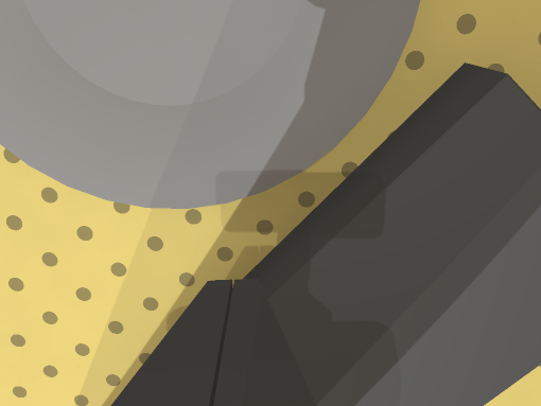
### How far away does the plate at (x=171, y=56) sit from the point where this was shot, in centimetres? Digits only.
23.4

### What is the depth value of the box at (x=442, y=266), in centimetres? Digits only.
21.6

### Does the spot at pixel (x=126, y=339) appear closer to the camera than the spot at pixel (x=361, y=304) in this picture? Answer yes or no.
No

